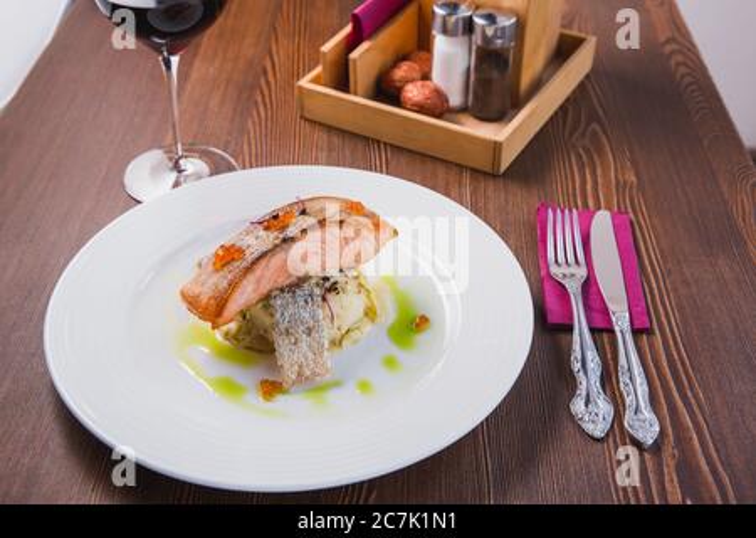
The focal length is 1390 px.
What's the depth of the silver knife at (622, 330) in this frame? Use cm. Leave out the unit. 84.3
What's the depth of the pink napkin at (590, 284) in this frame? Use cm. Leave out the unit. 88.1
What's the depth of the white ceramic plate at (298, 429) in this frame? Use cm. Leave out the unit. 76.6
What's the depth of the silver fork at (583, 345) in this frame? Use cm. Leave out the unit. 83.2
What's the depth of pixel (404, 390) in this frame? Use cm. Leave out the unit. 79.3
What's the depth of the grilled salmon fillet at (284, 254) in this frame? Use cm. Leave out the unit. 81.5
